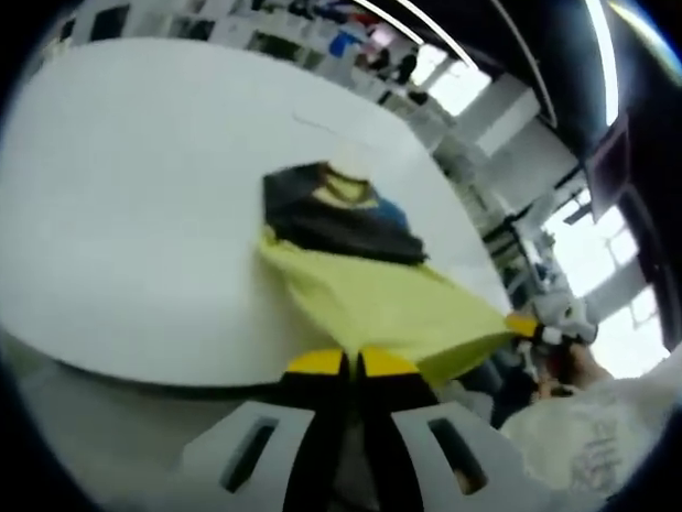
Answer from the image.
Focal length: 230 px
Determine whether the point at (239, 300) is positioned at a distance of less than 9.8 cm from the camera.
No
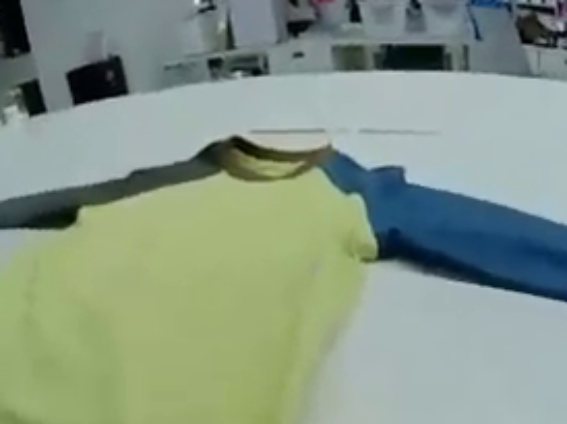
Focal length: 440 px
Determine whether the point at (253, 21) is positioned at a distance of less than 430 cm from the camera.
Yes
